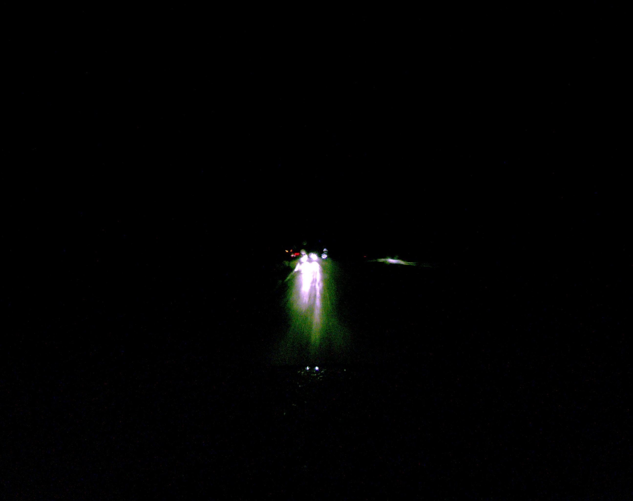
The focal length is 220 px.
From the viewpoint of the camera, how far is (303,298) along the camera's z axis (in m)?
7.98

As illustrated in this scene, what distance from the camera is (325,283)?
447 inches

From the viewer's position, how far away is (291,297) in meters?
8.23

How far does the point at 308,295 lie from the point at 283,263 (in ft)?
48.0

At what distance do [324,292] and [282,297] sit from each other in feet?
5.85

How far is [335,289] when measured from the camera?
9.60 m

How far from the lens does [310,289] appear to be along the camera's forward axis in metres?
9.88

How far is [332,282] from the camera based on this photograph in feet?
38.2

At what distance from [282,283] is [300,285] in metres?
0.94

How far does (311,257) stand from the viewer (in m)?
36.8

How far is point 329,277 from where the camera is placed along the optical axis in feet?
45.4

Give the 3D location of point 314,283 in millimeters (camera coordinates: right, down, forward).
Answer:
(-169, 1561, 11487)

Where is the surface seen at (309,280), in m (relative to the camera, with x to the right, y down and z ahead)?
(-0.49, 1.60, 12.88)

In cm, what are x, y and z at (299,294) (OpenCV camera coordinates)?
(-71, 163, 876)

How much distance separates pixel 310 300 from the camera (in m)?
7.69
